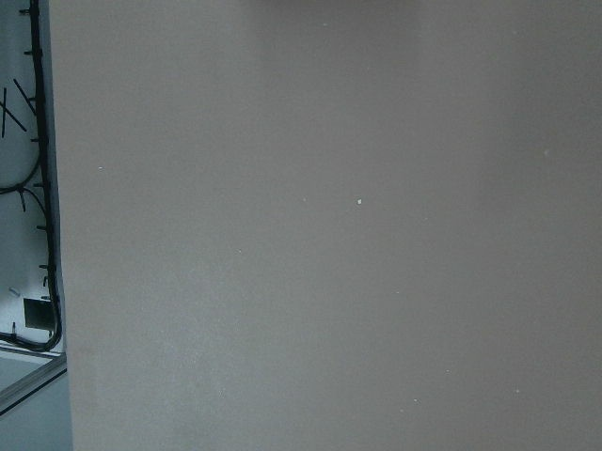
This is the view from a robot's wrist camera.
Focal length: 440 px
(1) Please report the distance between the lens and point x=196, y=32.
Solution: Roughly 30.0 centimeters
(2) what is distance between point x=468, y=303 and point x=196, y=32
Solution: Roughly 26.1 centimeters
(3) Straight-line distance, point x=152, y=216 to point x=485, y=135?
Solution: Roughly 24.0 centimeters
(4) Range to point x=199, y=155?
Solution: Roughly 31.5 centimeters
